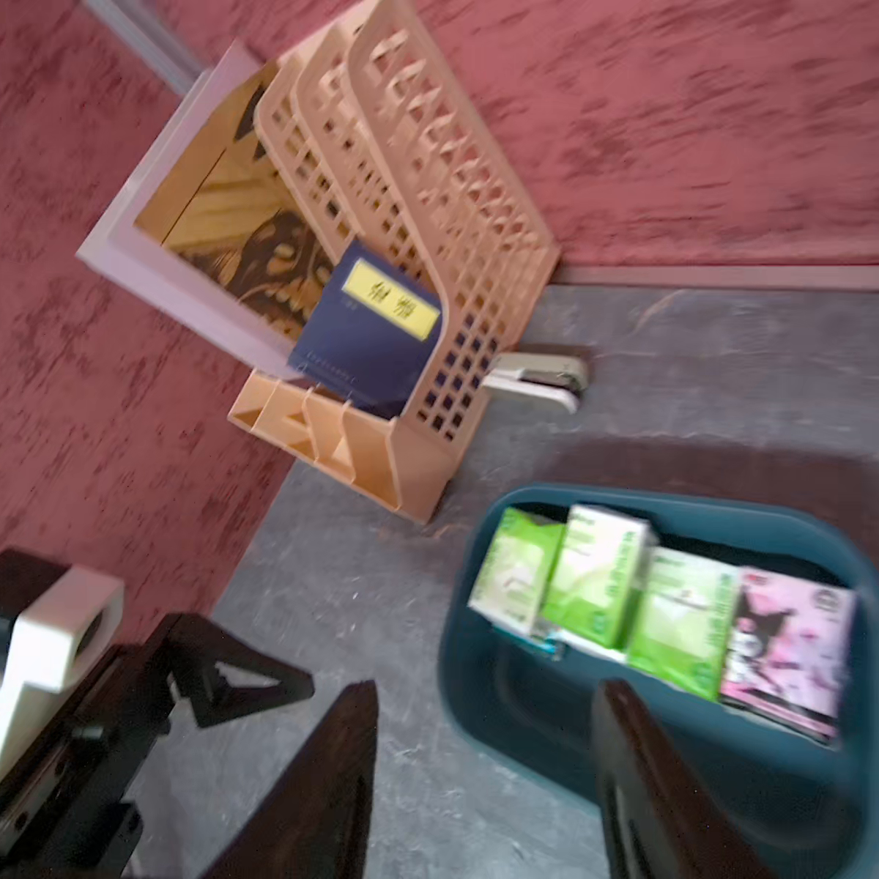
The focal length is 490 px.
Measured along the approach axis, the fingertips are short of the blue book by 409 millimetres.
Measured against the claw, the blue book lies left.
